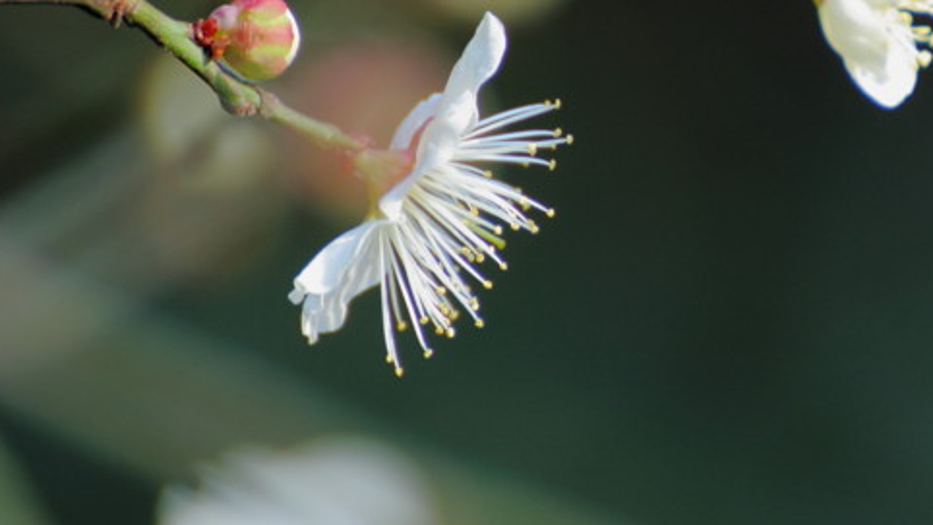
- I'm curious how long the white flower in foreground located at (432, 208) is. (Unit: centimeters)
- 2.6 cm, roughly.
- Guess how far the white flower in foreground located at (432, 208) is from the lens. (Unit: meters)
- I'd estimate 0.188 m.
